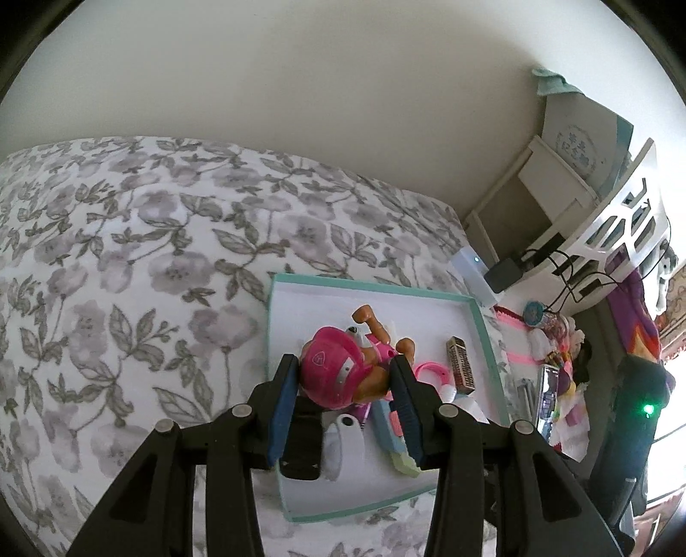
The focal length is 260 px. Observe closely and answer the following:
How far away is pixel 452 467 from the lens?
51mm

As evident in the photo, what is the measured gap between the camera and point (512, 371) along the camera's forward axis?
1.206ft

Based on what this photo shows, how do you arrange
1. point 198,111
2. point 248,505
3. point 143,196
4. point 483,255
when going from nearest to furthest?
point 248,505, point 143,196, point 198,111, point 483,255

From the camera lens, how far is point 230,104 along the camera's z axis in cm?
34.2

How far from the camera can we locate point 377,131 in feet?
1.392

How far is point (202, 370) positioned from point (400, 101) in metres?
0.504

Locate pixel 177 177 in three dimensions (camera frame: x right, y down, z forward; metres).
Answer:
(-0.239, -0.171, 0.301)

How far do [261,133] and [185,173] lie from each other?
169mm

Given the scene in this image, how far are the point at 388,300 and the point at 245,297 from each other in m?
0.166

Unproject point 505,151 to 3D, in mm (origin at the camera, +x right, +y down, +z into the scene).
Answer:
(367, -321, 445)

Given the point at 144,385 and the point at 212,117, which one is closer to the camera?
the point at 144,385

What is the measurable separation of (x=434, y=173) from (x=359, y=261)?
12.88 inches

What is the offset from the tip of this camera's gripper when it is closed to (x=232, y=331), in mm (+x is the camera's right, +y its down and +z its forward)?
(-104, 1, 103)

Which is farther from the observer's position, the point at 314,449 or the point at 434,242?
the point at 434,242

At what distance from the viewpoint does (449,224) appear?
1.618 ft

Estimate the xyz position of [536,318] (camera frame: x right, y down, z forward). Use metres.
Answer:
(0.391, 0.049, 0.425)

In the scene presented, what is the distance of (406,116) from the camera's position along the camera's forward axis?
0.399m

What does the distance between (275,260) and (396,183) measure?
0.358 meters

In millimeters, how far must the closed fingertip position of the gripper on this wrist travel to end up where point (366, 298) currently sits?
181

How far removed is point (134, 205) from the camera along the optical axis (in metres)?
0.248

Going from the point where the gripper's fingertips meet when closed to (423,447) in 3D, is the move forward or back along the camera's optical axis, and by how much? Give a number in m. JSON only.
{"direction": "back", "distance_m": 0.067}

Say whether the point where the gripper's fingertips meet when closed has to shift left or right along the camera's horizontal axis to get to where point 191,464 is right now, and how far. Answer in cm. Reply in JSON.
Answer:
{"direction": "left", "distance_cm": 4.8}

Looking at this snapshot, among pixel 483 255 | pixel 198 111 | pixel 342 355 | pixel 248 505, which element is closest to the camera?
pixel 248 505

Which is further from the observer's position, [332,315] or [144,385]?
[332,315]

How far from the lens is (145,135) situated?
333 mm

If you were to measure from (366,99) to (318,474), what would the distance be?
20.78 inches

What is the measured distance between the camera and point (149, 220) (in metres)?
0.249
